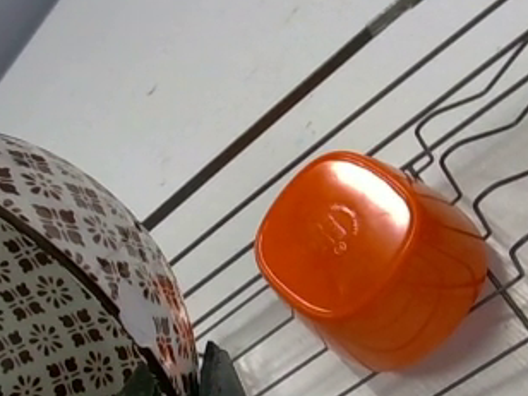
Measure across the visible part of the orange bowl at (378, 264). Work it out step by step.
Real size ≈ 11.9 cm
Edge pixels: (281, 193), (456, 324)
Apparent size = sqrt((456 - 281)^2 + (324 - 193)^2) = 219 px
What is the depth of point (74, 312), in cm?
17.4
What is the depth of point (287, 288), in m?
0.350
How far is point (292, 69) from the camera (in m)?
0.525
